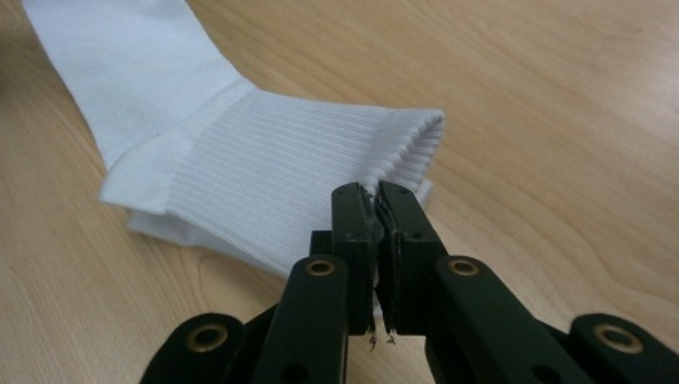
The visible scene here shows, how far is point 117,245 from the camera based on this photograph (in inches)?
7.22

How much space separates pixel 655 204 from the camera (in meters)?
0.165

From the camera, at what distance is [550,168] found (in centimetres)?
18.0

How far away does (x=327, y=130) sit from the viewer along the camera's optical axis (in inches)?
5.95

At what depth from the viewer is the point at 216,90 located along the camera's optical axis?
0.187 metres

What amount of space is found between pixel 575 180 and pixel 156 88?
22.7cm

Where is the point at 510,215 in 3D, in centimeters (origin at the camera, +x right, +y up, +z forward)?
(8.4, -1.2, 17.0)

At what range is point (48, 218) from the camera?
196 millimetres

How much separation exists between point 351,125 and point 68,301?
0.537ft

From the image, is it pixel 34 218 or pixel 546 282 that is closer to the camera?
pixel 546 282

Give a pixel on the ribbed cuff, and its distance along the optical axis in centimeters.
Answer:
(265, 160), 15.1 centimeters

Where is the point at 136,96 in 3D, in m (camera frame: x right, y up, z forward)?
(-0.111, 0.052, 0.189)

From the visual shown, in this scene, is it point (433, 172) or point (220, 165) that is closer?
point (220, 165)

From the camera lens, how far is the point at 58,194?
203 mm

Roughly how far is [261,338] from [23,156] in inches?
9.86

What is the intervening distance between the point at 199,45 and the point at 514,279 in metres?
0.211

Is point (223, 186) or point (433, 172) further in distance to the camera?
point (433, 172)

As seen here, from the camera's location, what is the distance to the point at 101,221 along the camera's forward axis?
19.2 cm
